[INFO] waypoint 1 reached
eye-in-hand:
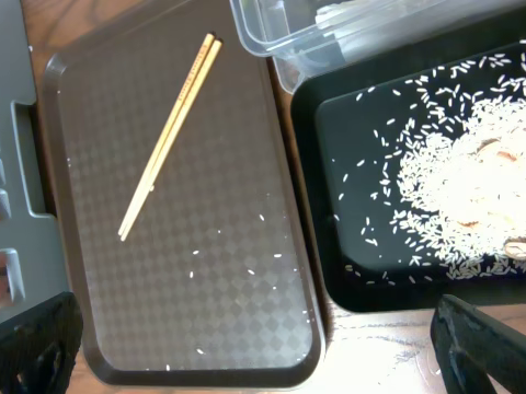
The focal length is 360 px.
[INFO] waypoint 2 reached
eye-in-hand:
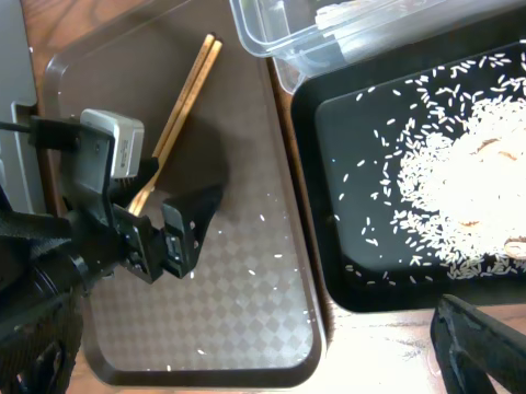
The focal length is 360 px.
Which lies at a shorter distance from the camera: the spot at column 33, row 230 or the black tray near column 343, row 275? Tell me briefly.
The spot at column 33, row 230, I think.
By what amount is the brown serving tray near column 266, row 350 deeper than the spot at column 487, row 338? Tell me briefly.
266 mm.
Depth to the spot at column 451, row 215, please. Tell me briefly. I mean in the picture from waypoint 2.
Close to 282 mm.
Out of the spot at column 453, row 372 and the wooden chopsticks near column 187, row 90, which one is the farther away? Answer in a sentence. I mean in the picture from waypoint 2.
The wooden chopsticks near column 187, row 90 lie farther out.
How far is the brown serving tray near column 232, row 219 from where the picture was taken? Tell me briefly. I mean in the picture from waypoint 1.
Around 353 mm.
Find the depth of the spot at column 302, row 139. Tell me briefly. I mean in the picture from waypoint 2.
Depth: 314 mm.
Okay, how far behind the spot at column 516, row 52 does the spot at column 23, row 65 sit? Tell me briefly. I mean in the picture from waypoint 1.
Roughly 192 mm.
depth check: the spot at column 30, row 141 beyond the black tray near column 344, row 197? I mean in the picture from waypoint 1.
Yes
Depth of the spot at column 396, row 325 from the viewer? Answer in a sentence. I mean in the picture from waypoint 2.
The spot at column 396, row 325 sits about 299 mm away.
